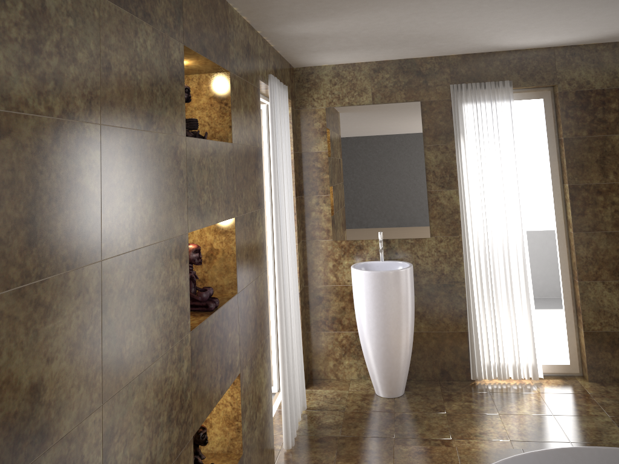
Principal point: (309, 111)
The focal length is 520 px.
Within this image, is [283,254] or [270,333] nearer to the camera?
[283,254]

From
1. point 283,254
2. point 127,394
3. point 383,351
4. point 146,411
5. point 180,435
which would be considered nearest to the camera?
point 127,394

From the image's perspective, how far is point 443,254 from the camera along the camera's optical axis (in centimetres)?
406

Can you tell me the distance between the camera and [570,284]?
4.01 m

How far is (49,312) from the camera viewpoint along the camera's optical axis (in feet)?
3.77

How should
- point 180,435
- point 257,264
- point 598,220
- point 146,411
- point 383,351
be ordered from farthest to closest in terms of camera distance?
point 598,220, point 383,351, point 257,264, point 180,435, point 146,411

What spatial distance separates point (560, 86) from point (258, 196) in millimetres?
2568

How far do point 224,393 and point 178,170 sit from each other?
1034mm

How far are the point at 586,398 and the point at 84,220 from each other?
12.2 feet

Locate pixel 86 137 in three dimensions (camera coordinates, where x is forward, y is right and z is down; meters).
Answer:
(1.34, -0.57, 0.07)

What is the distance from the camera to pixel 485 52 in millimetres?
4160

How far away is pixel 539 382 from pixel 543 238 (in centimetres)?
279

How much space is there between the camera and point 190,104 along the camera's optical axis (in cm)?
261

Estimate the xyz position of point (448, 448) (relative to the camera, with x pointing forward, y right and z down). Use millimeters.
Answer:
(2787, 740, 1797)

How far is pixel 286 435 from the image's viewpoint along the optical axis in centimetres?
305

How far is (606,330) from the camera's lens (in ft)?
12.5

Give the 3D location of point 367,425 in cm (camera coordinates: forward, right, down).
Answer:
(333, 37, 200)

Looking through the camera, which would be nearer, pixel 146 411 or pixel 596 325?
pixel 146 411

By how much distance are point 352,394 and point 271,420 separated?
3.46ft

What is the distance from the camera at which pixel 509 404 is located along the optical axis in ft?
11.5

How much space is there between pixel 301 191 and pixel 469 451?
6.92ft

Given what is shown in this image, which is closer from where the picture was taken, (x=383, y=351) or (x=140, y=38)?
(x=140, y=38)

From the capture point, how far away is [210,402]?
2.04 m
